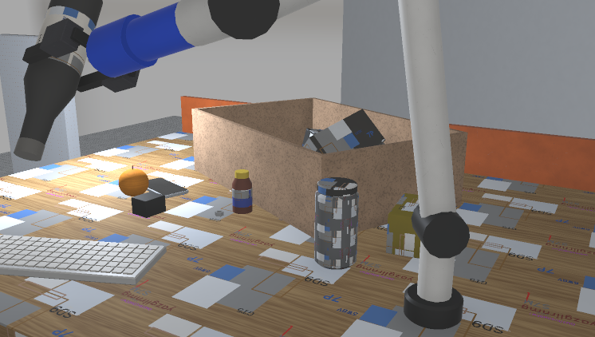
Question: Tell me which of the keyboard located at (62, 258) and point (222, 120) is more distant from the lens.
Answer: point (222, 120)

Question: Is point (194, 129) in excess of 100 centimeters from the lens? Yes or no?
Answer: yes

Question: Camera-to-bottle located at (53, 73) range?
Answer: 67.2 centimeters

